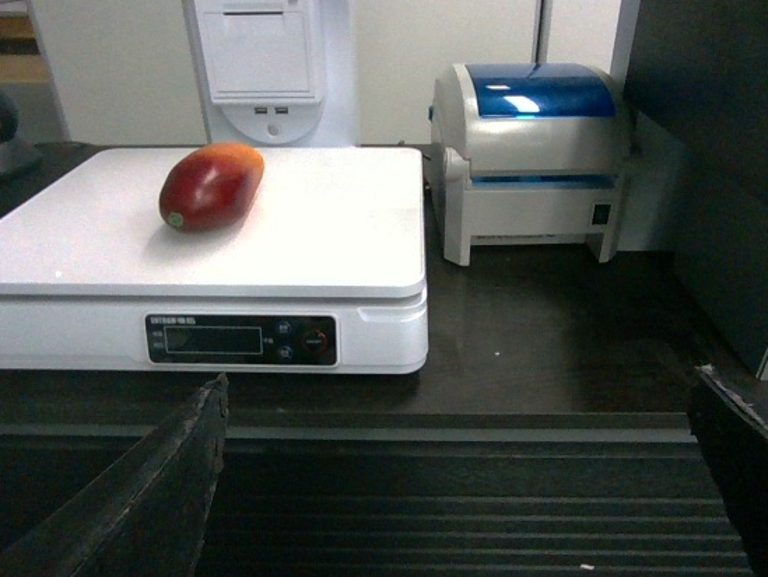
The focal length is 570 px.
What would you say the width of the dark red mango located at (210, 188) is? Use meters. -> Approximately 0.070m
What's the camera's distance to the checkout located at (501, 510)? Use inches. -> Approximately 16.9in
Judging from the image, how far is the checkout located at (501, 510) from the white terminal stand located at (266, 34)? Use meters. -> Approximately 0.511m
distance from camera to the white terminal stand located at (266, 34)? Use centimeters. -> Approximately 59.5cm
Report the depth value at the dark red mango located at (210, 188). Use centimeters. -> Approximately 40.8cm
